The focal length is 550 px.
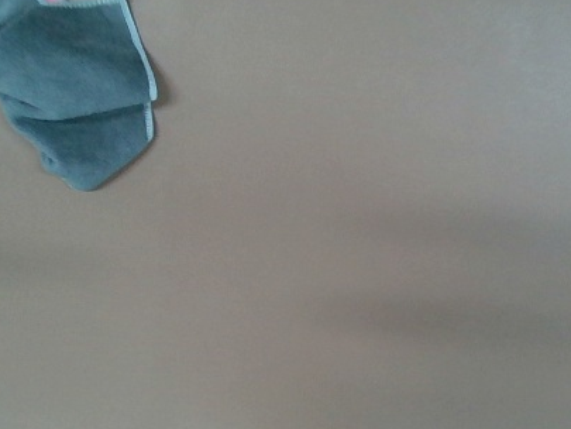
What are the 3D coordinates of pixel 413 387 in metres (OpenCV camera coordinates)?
(0.140, 0.189, 0.581)

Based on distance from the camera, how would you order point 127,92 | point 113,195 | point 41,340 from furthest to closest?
point 41,340 → point 113,195 → point 127,92

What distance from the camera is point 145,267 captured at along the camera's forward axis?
542 millimetres

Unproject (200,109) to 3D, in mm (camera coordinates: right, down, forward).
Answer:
(-77, -95, 508)

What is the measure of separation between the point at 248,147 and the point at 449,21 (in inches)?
8.29

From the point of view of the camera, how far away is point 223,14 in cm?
48.9

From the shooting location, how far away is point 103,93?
1.584ft

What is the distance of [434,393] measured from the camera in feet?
1.915

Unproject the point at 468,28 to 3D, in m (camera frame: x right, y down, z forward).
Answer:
(0.163, -0.165, 0.495)

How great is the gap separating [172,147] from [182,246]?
0.315ft

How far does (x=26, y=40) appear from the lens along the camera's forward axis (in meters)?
0.458

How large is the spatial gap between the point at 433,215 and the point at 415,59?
14.7 cm

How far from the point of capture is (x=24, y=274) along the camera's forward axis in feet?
1.776

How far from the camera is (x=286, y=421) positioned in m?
0.588

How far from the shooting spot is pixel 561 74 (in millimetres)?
506

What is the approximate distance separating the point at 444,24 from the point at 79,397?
52.1 cm

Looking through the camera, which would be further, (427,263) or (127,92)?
(427,263)

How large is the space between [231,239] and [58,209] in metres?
0.168

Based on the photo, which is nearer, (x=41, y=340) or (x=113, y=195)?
(x=113, y=195)

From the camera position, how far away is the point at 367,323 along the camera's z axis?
1.844 feet

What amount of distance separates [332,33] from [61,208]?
30.1 centimetres

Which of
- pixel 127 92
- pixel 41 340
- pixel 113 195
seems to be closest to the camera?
pixel 127 92
